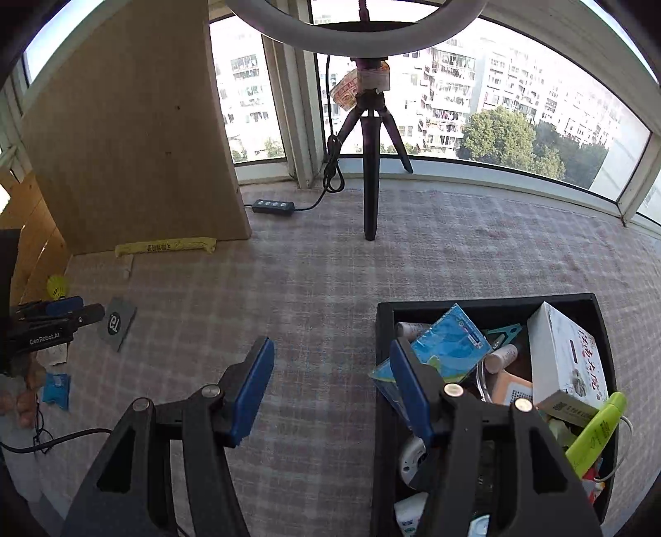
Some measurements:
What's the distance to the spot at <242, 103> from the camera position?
32.9 cm from the camera.

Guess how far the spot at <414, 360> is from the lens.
9.4 cm, roughly.

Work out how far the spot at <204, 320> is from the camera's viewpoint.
The spot at <204, 320> sits about 28.6 cm away.

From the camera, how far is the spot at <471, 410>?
I'd estimate 6.3 cm.

